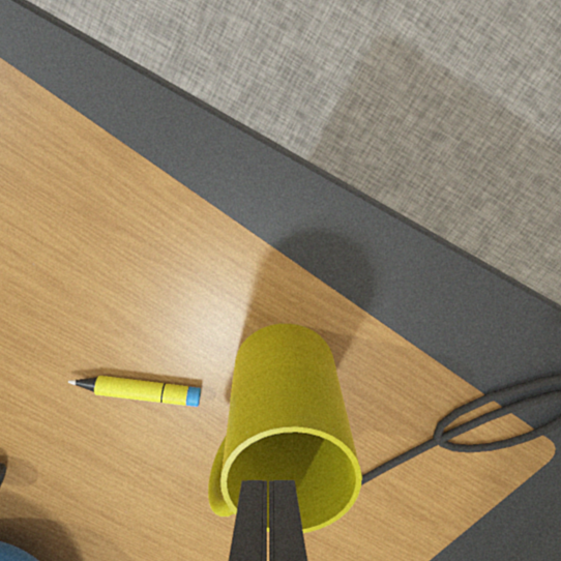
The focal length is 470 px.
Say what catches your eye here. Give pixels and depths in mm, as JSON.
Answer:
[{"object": "marker", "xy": [141, 390], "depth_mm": 349}, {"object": "mug", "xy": [283, 400], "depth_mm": 261}]

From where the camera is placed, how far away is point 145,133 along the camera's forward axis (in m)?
0.29

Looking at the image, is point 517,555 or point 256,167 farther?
point 517,555

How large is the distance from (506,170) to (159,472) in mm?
990

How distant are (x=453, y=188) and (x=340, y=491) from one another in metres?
0.94

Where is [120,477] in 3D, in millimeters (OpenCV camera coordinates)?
(-135, 166, 397)

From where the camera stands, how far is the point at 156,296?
33.5 centimetres

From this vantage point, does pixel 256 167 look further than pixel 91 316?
No

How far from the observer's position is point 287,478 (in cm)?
30.4

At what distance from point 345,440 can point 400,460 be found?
0.546 feet

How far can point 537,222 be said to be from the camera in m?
1.11

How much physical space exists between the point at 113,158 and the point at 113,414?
0.20m

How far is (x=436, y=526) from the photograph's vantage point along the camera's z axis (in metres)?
0.43

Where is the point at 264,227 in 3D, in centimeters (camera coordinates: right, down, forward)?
(-1.1, -3.6, 31.8)

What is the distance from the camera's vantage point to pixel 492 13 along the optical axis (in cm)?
94.2

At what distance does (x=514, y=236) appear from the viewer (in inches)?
44.18

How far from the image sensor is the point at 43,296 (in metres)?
0.33

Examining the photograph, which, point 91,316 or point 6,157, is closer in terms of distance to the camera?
point 6,157
